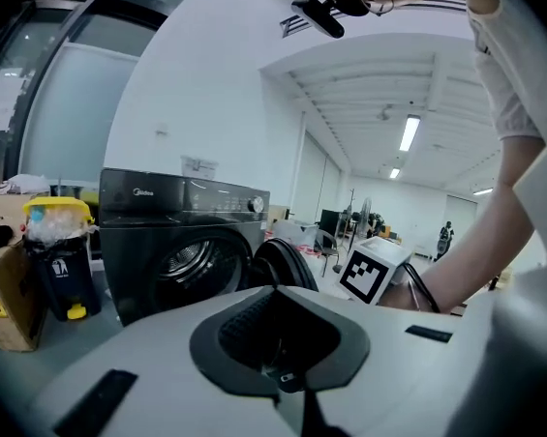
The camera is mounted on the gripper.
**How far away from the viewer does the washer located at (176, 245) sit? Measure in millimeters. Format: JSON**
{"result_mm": 360}

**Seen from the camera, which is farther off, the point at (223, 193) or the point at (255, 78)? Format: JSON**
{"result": "point at (255, 78)"}

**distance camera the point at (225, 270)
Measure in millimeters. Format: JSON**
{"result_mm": 639}

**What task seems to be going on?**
Someone seems to be using a gripper device near a washing machine, perhaps to do laundry.

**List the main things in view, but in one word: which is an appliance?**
Washer

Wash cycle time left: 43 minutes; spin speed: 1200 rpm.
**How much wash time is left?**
43 minutes

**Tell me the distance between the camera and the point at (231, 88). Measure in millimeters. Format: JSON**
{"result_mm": 1109}

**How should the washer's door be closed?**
Push it gently until it latches

